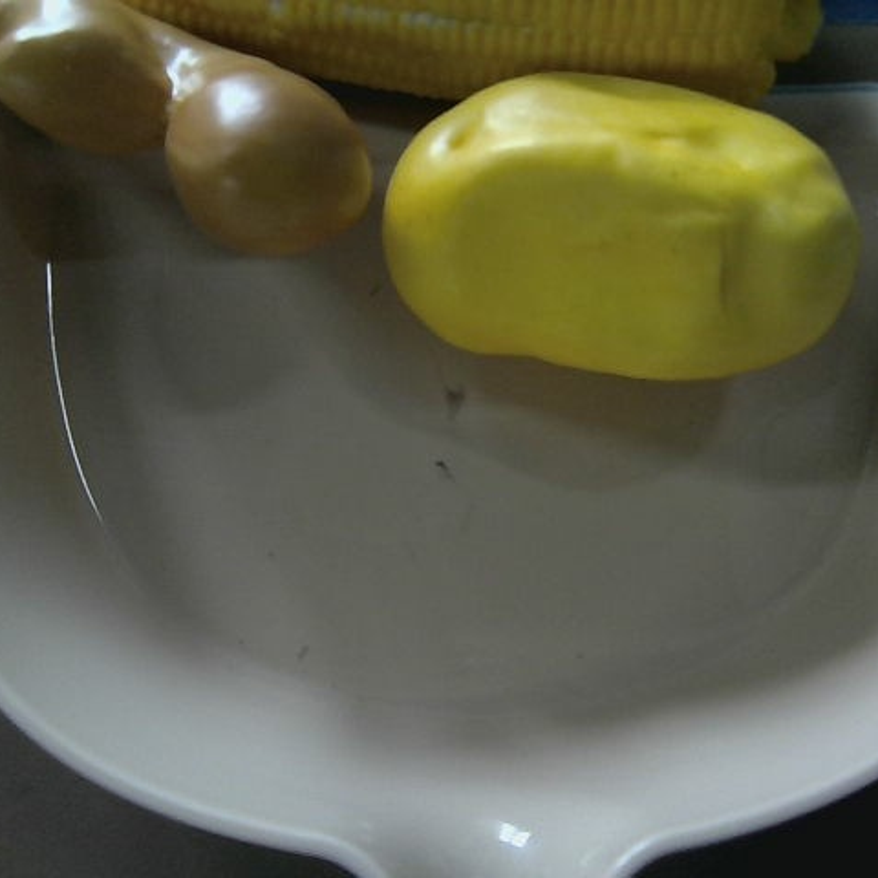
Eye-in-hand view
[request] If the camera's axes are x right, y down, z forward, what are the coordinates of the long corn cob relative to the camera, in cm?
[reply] (-0.2, -8.7, 18.7)
